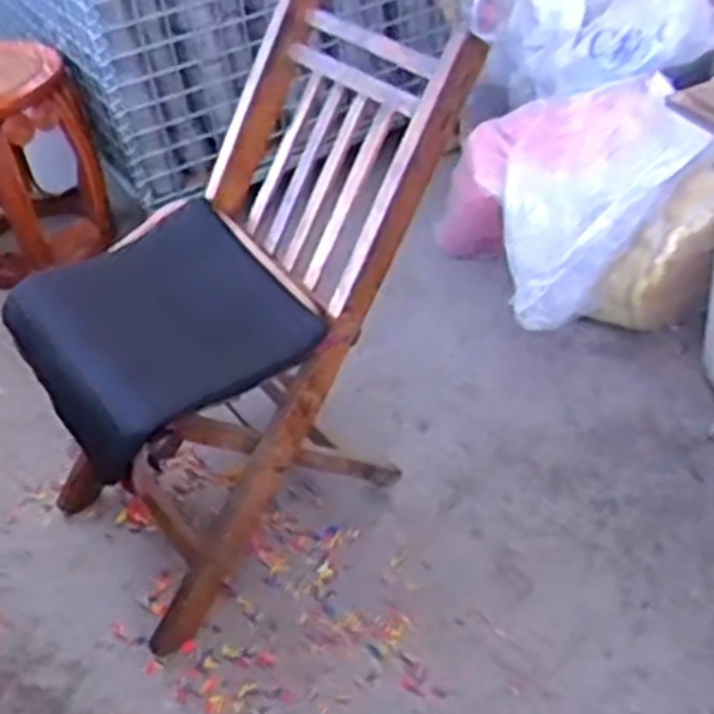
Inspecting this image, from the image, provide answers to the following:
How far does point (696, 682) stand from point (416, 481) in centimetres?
43.9

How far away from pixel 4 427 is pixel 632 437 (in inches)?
38.66

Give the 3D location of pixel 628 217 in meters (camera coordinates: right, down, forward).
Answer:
(0.395, -0.204, 1.368)

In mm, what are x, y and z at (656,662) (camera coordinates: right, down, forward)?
(359, 366, 1132)

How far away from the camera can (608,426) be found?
137.4 cm

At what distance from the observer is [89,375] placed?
1077 mm

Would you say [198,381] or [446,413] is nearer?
[198,381]

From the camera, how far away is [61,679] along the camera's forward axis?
1165mm

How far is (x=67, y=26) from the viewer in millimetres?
1634

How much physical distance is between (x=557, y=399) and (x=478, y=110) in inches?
25.56

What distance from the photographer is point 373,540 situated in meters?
1.275

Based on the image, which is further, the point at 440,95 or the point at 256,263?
the point at 256,263

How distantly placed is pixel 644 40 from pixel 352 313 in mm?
849

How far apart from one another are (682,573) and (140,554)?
718mm

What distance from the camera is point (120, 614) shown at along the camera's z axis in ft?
4.018

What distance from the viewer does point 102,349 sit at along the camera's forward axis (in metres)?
1.101

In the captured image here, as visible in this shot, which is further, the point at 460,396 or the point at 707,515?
the point at 460,396

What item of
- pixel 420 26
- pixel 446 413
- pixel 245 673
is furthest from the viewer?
pixel 420 26

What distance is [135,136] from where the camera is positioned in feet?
5.402

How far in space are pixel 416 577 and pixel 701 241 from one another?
24.74 inches

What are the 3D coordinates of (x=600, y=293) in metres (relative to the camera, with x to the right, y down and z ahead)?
(0.382, -0.100, 1.474)

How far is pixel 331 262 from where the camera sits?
112.7 cm

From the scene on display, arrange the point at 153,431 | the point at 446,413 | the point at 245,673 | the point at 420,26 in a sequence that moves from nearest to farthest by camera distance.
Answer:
the point at 153,431 → the point at 245,673 → the point at 446,413 → the point at 420,26
